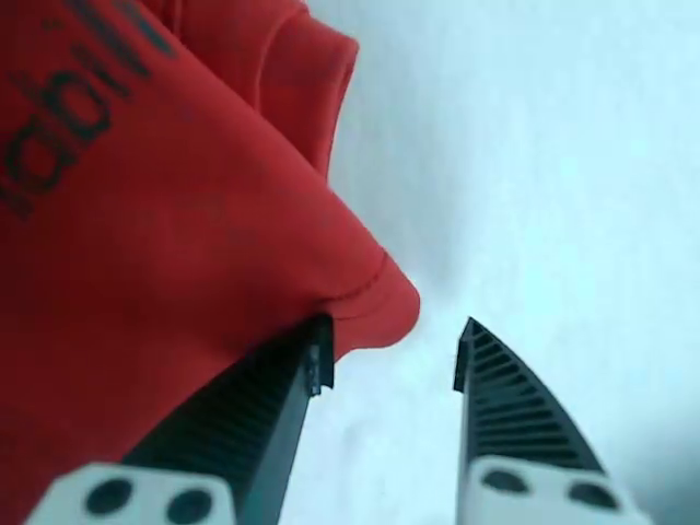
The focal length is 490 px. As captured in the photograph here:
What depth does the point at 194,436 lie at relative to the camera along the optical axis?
0.088 meters

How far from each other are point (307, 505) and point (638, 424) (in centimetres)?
10.5

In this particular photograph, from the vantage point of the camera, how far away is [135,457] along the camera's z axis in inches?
3.26

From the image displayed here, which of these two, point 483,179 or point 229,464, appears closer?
point 229,464

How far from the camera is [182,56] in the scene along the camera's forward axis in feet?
0.333

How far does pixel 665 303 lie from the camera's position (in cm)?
13.4

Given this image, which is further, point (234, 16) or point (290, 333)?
point (290, 333)

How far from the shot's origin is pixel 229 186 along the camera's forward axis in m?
0.112

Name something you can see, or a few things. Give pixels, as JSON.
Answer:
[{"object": "red shirt", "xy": [165, 197]}]

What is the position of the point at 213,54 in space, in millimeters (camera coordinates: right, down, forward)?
(-31, -44, 104)

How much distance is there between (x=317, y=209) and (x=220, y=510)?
64 millimetres

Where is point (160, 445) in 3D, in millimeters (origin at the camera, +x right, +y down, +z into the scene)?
(-35, 32, 86)

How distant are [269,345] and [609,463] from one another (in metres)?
0.113

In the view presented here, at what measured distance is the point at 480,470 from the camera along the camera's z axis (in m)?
0.079

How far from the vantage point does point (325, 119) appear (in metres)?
0.111

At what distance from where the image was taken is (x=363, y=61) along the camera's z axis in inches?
4.47

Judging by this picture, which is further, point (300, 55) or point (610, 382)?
point (610, 382)

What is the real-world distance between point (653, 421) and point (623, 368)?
0.073 feet
